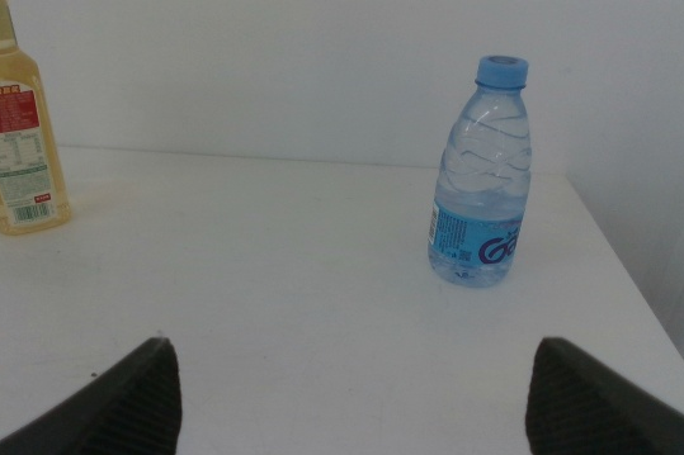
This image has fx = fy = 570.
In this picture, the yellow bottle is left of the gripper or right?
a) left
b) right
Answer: a
